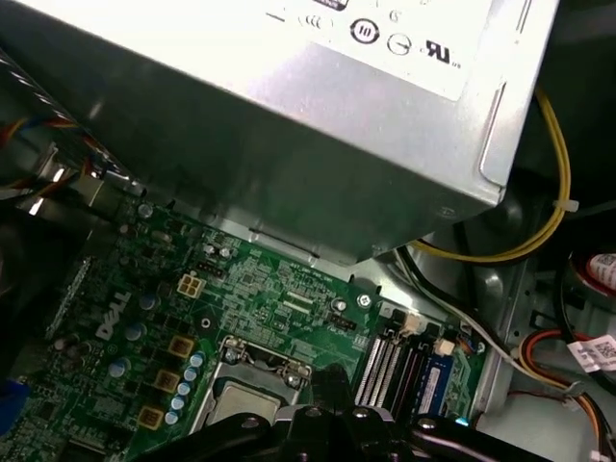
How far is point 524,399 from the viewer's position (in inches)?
9.06

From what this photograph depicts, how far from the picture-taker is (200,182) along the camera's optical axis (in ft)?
0.542

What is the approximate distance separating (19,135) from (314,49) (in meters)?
0.134

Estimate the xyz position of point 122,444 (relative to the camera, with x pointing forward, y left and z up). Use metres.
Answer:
(0.190, 0.094, -0.105)

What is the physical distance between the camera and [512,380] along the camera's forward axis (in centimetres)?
23.1

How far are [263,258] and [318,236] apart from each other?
5.0 centimetres

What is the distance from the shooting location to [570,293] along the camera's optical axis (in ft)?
0.779

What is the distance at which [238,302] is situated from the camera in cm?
21.0

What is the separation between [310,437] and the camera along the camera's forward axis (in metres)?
0.092

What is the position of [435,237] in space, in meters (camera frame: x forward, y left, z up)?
(0.240, -0.080, -0.001)

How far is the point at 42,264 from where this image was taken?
0.144 m

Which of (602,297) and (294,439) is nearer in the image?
(294,439)

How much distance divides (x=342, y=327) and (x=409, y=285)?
5.2cm

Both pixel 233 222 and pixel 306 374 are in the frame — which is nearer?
pixel 306 374

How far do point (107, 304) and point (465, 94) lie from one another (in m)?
0.196

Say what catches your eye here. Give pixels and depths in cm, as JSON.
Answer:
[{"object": "silver power supply", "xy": [290, 126], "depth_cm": 8.3}, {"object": "cpu", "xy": [233, 405], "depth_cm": 19.4}]

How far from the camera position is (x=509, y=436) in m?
0.225

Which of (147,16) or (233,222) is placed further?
(233,222)
